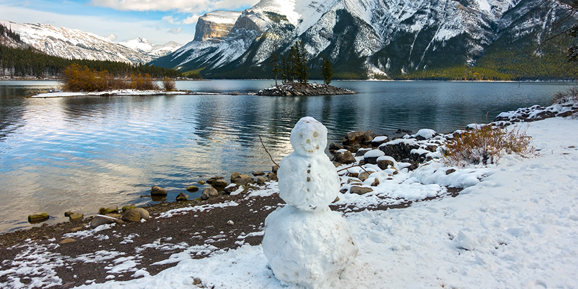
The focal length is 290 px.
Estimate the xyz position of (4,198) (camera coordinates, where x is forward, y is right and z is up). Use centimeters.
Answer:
(1298, -1279, -244)

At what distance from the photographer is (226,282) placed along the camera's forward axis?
4.79 metres

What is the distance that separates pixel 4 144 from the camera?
23.5 meters

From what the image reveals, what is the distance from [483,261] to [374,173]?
760cm

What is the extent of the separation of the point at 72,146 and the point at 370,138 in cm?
2527

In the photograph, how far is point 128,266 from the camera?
6.39 meters

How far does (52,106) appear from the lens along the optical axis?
5097cm

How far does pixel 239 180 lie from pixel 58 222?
7.44 meters

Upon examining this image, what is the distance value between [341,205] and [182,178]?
1009 centimetres

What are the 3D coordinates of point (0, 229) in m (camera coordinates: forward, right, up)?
(10.08, -10.06, -2.97)

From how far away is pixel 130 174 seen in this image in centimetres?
1675

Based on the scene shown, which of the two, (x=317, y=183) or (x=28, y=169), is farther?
(x=28, y=169)

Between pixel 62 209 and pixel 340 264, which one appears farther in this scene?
pixel 62 209

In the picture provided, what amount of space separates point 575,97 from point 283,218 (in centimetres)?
3213

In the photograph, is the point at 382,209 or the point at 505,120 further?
the point at 505,120

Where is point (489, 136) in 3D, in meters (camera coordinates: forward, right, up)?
(11.07, 7.68, 0.31)

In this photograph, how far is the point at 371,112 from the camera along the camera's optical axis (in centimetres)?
4869

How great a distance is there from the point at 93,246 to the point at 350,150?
62.8 ft

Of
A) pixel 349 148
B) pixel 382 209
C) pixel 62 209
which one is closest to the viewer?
pixel 382 209

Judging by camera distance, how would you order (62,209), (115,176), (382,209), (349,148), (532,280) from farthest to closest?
(349,148), (115,176), (62,209), (382,209), (532,280)

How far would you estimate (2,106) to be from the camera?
47.4 metres

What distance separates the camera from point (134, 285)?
4.91m

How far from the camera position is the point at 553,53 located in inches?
671
